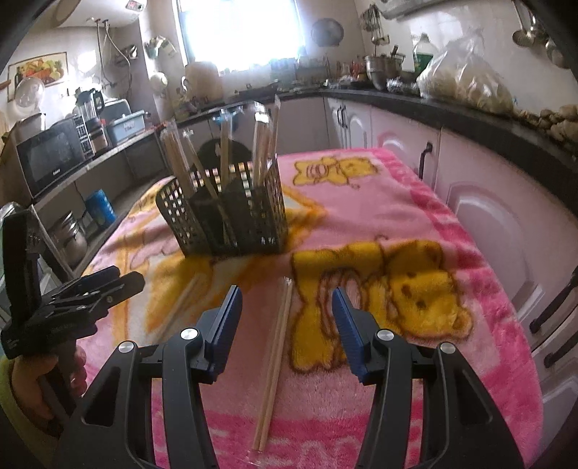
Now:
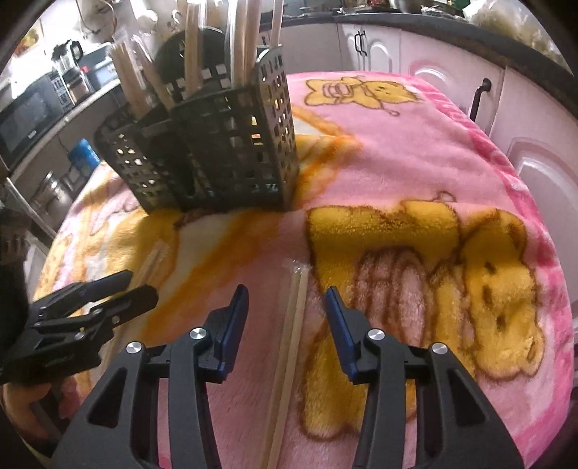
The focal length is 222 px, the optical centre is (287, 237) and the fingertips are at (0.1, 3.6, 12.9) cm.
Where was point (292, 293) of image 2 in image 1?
[283, 294]
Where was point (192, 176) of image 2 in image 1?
[223, 233]
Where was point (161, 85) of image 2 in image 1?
[203, 171]
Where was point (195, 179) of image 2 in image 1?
[225, 234]
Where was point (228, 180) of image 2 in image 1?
[246, 235]
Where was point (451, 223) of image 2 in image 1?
[376, 252]
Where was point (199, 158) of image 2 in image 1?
[230, 222]
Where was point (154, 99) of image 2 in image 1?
[194, 177]
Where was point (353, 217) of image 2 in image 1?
[317, 254]
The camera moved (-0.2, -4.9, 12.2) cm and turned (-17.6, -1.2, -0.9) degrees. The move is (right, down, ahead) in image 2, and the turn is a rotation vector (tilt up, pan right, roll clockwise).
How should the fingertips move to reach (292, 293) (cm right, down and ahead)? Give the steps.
Same point in image 1: (283, 294)
Lens distortion: small
Corrected for the turn = (283, 294) rotated by (17.6, 1.2, 0.9) degrees = (287, 225)
Shift in y = 225 - 293 = -68 px
Pixels from centre = 225 - 237 = -12 px
Depth = (focal length · move down - pixels from centre · move ahead) / shift = (222 · (-4.9) - (-12) · 12.2) / (-68) = (-1087.8 - (-146.4)) / (-68) = -941.4 / (-68) = 13.8 cm
Right of the camera = (x - centre x) · depth / focal length = (292 - 287) · 13.8 / 222 = 0.3 cm
Down from the camera = (y - centre y) · depth / focal length = (293 - 237) · 13.8 / 222 = 3.5 cm
From the fingertips = (right, down, depth) - fingertips = (0.3, 3.5, 13.8) - (0.1, 3.6, 12.9) = (0.2, -0.1, 0.9) cm
Between the fingers? maybe
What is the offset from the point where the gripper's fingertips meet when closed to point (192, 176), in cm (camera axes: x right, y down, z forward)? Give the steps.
Same point in image 1: (223, 233)
Lens distortion: too large to triangulate
Depth ≈ 18.1 cm
Right of the camera ≈ -8.6 cm
Down from the camera ≈ -5.4 cm
From the fingertips = (right, down, depth) - fingertips = (-8.6, -5.4, 18.1) - (0.1, 3.6, 12.9) = (-8.7, -9.0, 5.2) cm
Between the fingers? no
